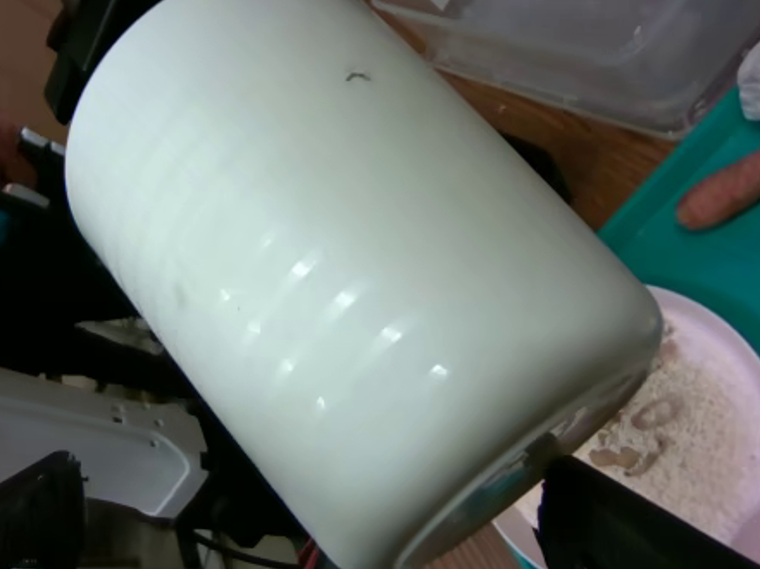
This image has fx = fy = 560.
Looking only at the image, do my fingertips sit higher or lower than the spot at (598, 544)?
higher
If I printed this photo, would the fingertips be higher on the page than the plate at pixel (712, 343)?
no
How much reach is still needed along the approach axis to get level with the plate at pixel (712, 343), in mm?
202 millimetres
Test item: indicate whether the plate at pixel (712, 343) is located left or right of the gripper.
right
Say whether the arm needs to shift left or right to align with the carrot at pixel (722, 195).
right
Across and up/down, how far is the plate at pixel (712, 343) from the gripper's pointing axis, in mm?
228 millimetres right / 94 millimetres down
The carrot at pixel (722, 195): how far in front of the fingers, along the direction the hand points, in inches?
9.8 inches
